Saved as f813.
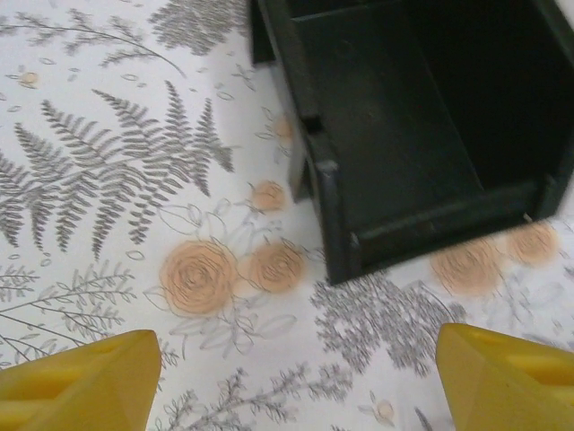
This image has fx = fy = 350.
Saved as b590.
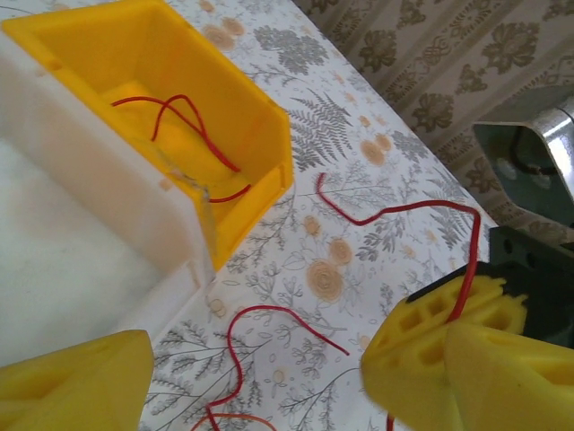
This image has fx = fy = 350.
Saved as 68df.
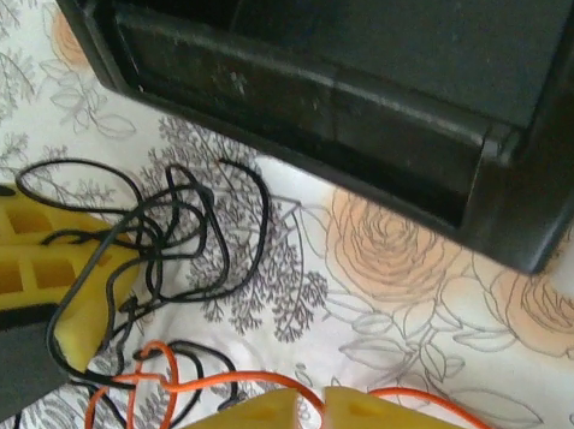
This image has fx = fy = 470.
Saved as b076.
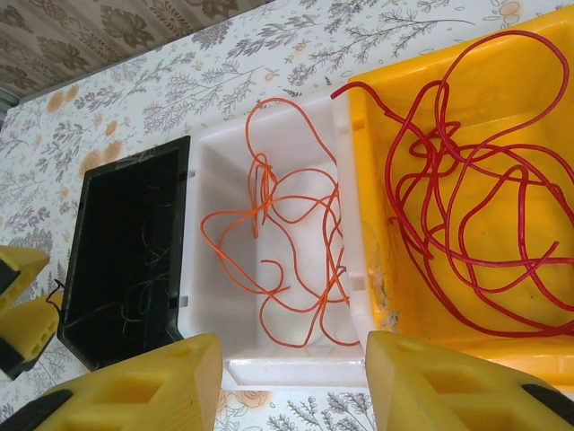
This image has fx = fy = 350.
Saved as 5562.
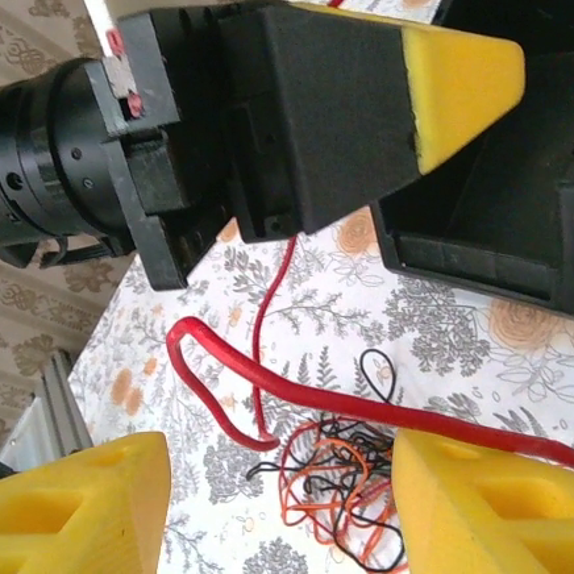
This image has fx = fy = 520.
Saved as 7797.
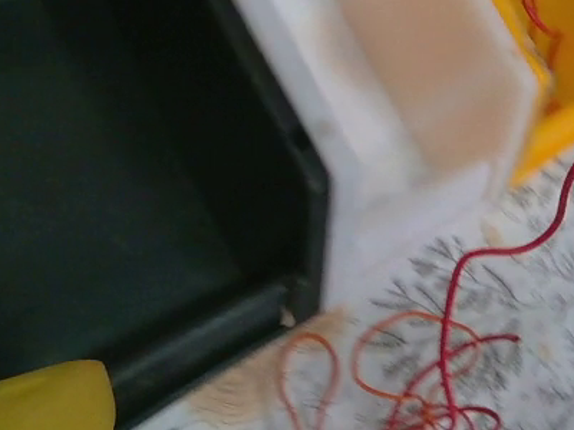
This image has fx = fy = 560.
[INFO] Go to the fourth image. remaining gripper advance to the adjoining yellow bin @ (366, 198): 4.0 inches.
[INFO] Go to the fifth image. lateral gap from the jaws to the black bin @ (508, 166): Right 5.6 inches.
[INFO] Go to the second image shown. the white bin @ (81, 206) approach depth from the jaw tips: 5.7 inches.
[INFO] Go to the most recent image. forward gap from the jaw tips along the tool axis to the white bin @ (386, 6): 9.0 inches.
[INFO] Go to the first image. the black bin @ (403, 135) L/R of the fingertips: Right.
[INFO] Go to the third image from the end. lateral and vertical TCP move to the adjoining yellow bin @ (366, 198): Right 1.6 inches, then up 0.1 inches.
